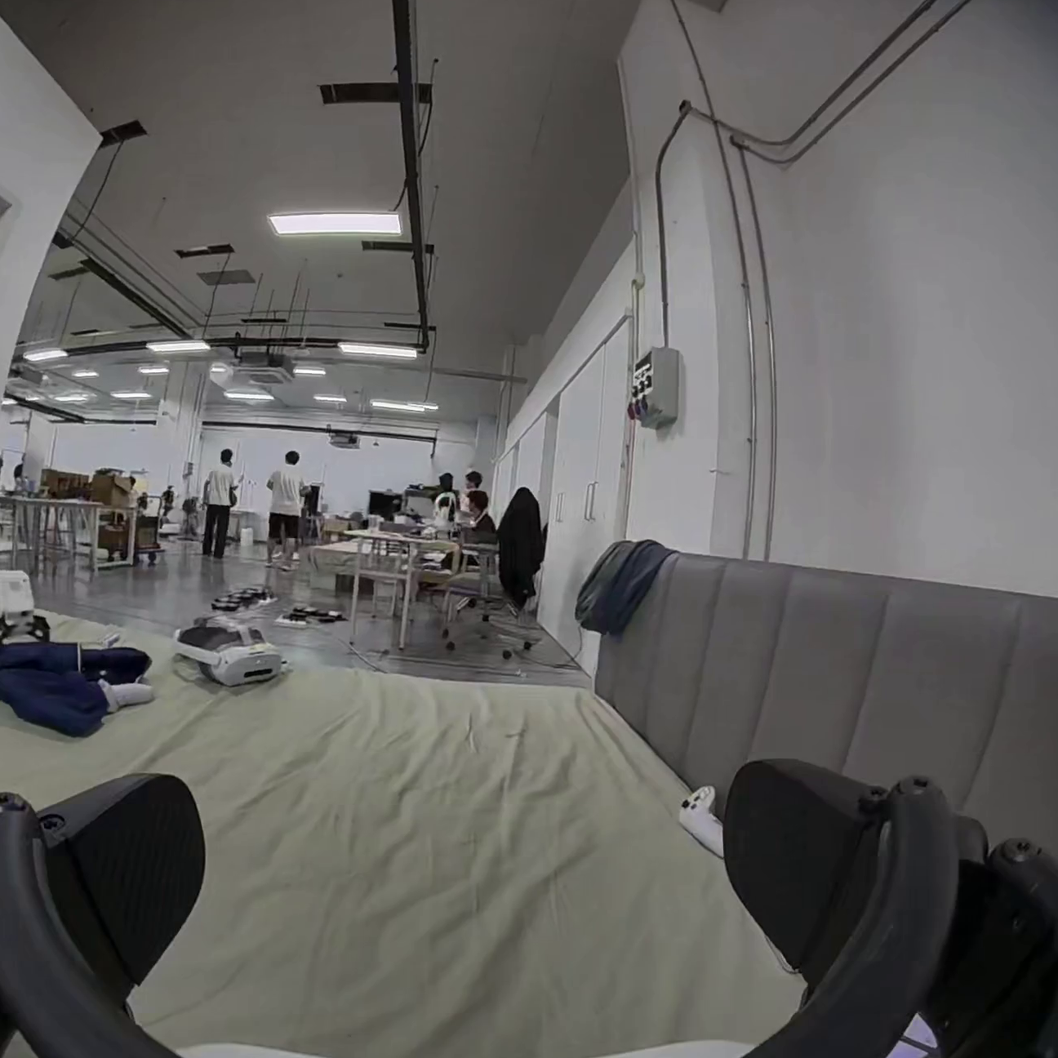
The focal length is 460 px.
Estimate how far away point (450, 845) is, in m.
0.486
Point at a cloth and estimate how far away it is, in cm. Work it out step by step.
Location: (628, 566)
Endpoints: (588, 630), (645, 540)
Span in the image = √((645 - 588)² + (630 - 540)²) = 107 px
Physical span ≈ 23.7 cm
Depth = focal length · physical span / span in the image = 460 · 23.7 / 107 = 101.9 cm
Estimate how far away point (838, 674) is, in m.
0.391
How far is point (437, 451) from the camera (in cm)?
634.7
